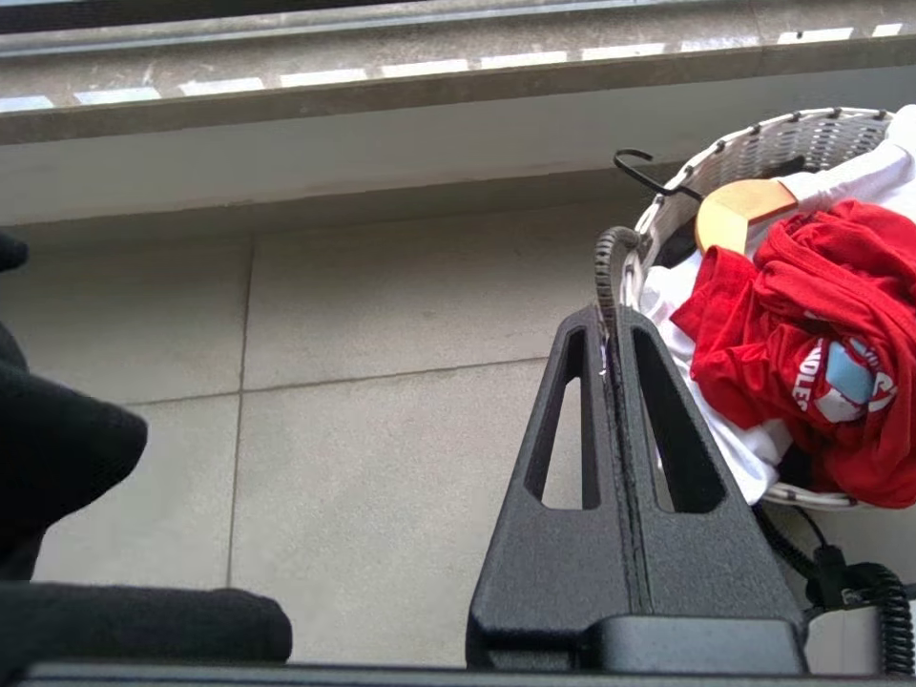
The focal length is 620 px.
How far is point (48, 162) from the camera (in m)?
0.718
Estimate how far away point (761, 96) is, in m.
0.744
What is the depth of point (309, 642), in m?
0.728
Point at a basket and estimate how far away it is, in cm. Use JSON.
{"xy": [830, 135], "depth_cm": 57.9}
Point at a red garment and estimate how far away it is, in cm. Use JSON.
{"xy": [835, 282], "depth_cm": 40.8}
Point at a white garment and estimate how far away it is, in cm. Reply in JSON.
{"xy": [754, 447], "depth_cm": 45.2}
